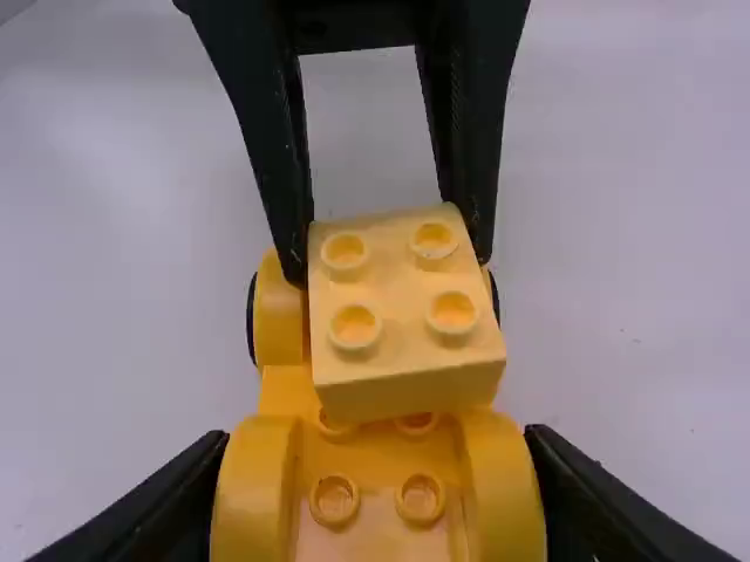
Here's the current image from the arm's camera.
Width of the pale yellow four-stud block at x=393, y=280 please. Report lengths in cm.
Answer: 3.3 cm.
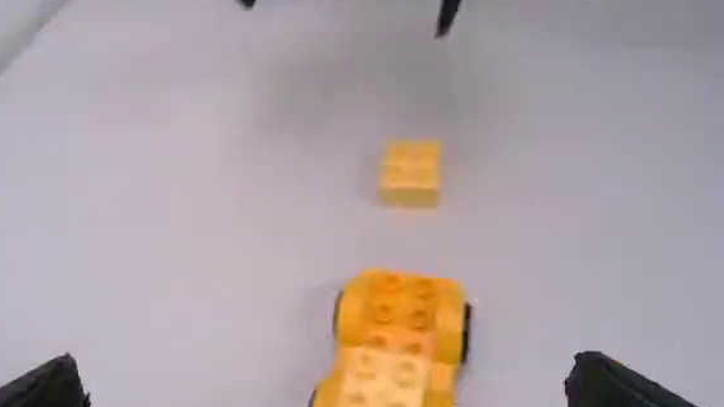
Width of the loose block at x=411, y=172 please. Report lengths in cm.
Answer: 3.5 cm.
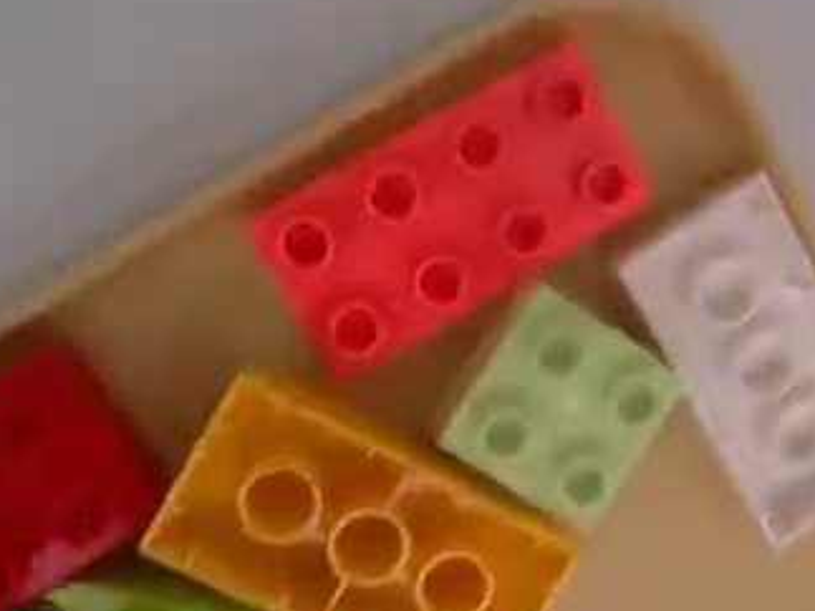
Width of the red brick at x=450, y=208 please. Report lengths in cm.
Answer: 3.1 cm.
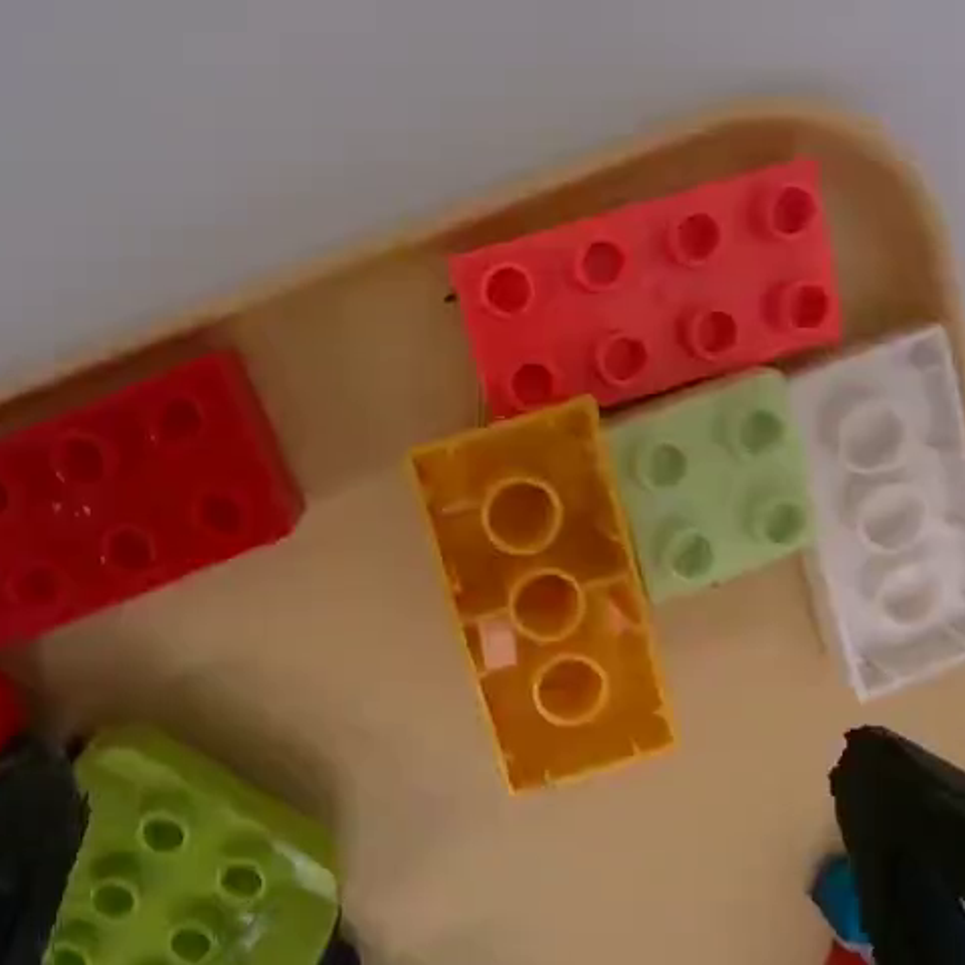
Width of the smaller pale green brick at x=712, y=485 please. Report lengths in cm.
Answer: 3.2 cm.
